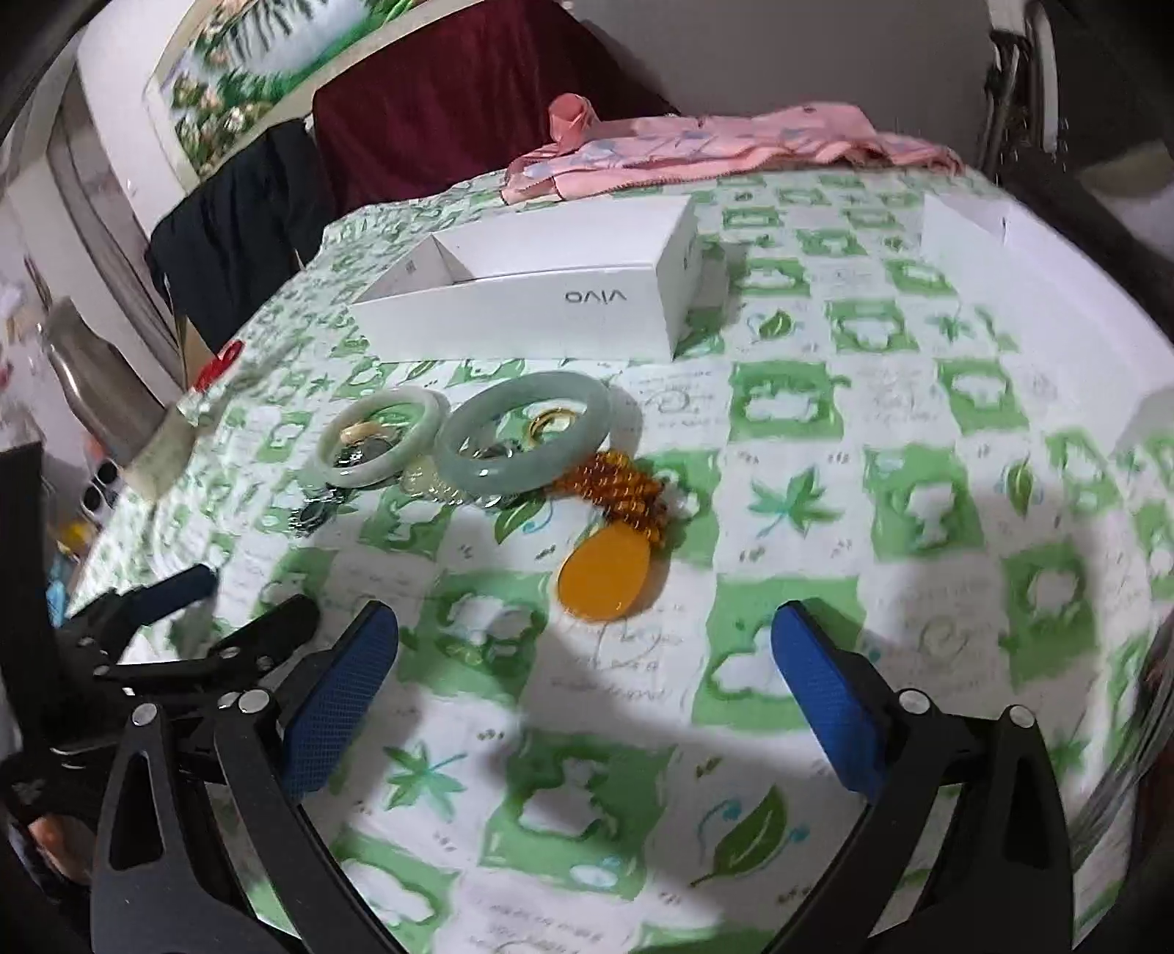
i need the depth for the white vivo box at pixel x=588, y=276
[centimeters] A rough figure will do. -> Approximately 16 centimeters
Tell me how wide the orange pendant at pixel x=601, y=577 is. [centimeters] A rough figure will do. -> Approximately 2 centimeters
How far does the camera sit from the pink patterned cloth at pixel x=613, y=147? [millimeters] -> Approximately 415 millimeters
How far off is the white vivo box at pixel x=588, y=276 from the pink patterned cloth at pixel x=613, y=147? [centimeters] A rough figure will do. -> Approximately 40 centimeters
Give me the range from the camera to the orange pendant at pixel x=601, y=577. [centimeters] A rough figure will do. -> Approximately 13 centimeters
